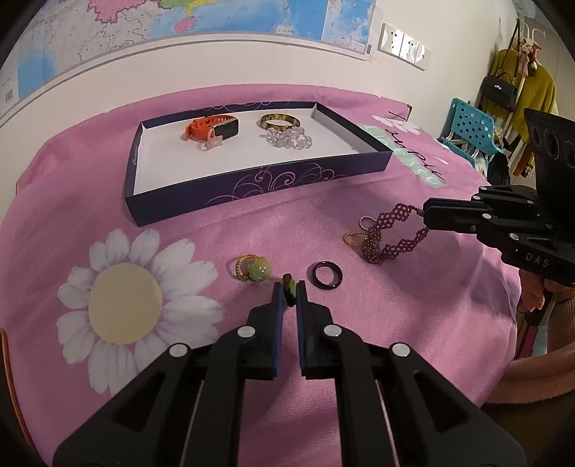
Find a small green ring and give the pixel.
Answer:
(288,285)

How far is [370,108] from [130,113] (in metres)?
0.555

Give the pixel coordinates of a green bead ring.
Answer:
[257, 268]

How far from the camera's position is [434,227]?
0.140 m

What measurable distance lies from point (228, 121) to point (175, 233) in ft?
0.552

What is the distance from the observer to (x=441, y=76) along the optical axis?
0.531m

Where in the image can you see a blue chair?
(467, 129)

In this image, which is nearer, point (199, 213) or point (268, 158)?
point (199, 213)

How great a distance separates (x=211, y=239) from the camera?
16.0 centimetres

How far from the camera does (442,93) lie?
0.601 meters

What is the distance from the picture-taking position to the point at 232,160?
23.3cm

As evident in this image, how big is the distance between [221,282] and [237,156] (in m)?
0.159

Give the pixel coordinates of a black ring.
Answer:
(327, 275)

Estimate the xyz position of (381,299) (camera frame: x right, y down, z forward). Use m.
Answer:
(0.066, 0.048, 0.145)

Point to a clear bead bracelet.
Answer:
(288, 138)

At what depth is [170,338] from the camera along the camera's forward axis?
0.347ft

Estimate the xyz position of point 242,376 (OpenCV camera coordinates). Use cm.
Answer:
(-1.6, 4.8, 6.1)

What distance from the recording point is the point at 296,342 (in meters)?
0.119

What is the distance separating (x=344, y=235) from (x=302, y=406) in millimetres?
134

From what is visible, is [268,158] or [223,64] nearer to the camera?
[268,158]

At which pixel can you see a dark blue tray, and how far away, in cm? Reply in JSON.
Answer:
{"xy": [259, 187], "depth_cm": 19.4}

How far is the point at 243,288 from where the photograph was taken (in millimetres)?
138

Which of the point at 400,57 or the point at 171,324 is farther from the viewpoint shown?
the point at 400,57
